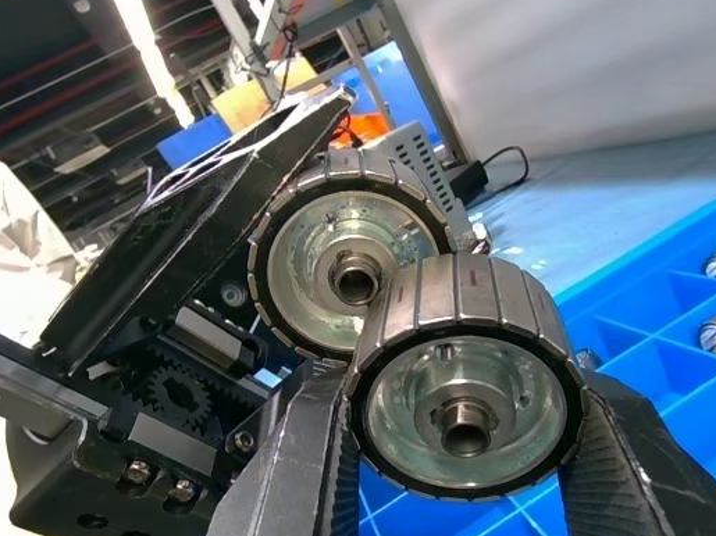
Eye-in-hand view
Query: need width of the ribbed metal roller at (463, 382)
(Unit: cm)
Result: Looks like 3.2 cm.
